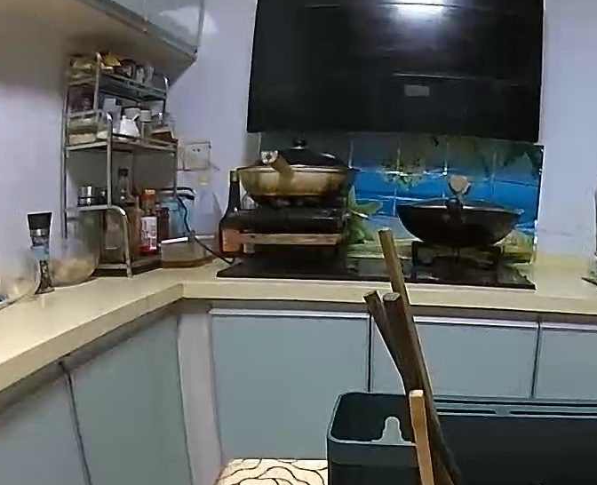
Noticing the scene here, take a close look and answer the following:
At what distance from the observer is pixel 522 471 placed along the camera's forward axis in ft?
0.981

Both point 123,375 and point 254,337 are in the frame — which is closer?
point 123,375

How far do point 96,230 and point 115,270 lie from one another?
123 millimetres

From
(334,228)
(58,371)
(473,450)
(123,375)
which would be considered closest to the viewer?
(473,450)

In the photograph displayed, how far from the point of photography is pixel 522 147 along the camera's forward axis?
5.153 feet

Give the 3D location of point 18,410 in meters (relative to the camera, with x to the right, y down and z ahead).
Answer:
(-0.403, 0.204, 0.672)

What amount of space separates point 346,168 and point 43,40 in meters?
0.866

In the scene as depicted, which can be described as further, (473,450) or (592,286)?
(592,286)

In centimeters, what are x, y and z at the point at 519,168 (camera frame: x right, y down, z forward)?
(65.7, -24.8, 157.7)

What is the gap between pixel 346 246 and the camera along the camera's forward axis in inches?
65.79

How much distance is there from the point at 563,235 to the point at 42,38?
5.220ft

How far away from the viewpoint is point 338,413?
322mm

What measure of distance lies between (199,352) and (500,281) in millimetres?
719

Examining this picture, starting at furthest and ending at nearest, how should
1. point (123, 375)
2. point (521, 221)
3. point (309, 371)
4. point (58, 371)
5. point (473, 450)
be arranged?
point (521, 221), point (309, 371), point (123, 375), point (58, 371), point (473, 450)

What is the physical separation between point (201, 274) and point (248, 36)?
847 mm

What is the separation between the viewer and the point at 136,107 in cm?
152.6

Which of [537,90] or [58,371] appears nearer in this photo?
[58,371]

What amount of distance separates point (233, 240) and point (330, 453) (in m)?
1.408

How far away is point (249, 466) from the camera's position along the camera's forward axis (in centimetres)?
57.1

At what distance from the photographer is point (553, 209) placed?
5.130ft

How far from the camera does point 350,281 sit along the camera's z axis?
1216 millimetres

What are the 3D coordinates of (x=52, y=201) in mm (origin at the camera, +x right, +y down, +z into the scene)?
(-643, -136, 1335)

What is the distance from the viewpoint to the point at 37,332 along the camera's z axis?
0.794 m
